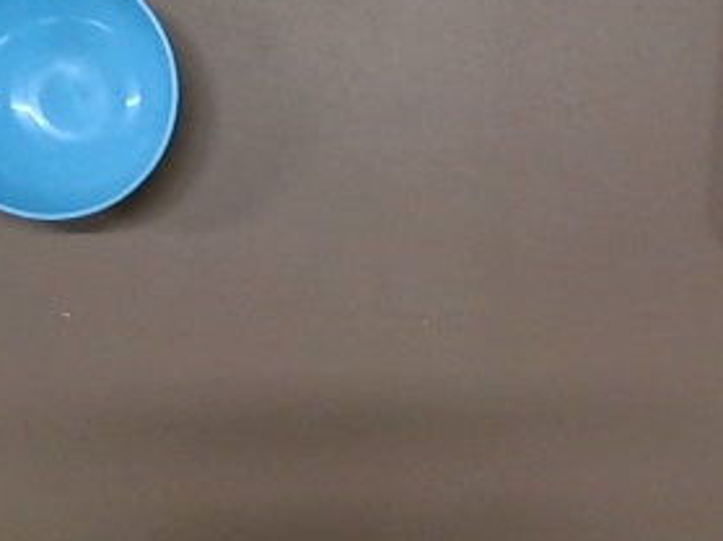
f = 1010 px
[request] I'd like the distance from the camera to the surface at [133, 482].
[reply] 59.5 centimetres
[request] Measure the straight-line distance from the surface at [239, 117] to the surface at [161, 529].
[reply] 24.7 centimetres
[request] Please report the distance between the lens and the surface at [643, 229].
[reply] 57.7 centimetres
[request] Depth estimate for the surface at [63, 327], please.
[reply] 58.7 centimetres
